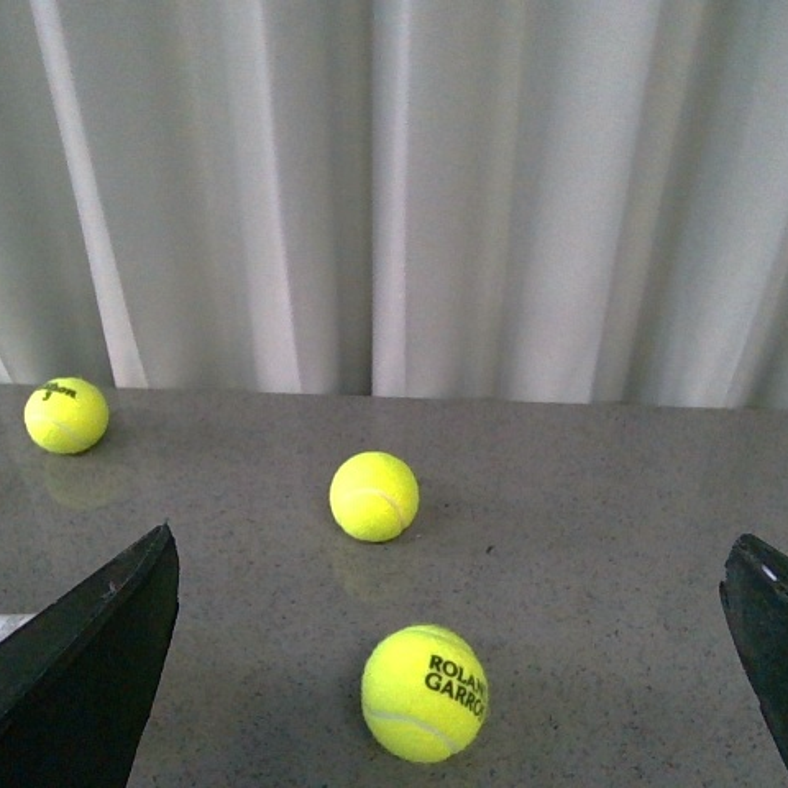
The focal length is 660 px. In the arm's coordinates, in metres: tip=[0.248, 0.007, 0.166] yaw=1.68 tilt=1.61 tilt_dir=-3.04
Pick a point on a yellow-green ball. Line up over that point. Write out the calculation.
Yellow-green ball: pixel (424, 688)
Spot straight below the gripper: below the image
Error right in the image ≈ 0.005 m
Error up in the image ≈ 0.139 m
Image right, in the arm's axes = (cos(yaw), sin(yaw)) = (cos(1.68), sin(1.68)) = (-0.109, 0.994)
Image up, in the arm's axes = (-sin(yaw), cos(yaw)) = (-0.994, -0.109)
Move = error right × image right + error up × image up = 0.005 × (-0.109, 0.994) + 0.139 × (-0.994, -0.109) = (-0.139, -0.010) m
Target = tip + move = (0.248, 0.007) + (-0.139, -0.010) = (0.109, -0.003) m
Length of the move = √((-0.139)² + (-0.010)²) = 0.139 m
Lined up before the move (within 0.02 m)? 0.139 ≥ 0.02, so no
